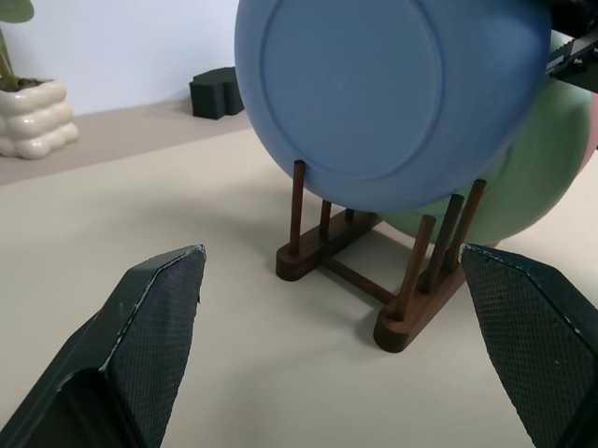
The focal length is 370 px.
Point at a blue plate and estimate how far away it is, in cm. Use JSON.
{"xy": [399, 97], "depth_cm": 19.3}
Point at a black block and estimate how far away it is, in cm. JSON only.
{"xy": [215, 89], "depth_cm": 58.8}
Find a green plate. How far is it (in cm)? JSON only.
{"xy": [536, 172], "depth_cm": 23.5}
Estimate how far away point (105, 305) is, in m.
0.067
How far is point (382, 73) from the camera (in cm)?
19.2
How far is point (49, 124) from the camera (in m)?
0.465
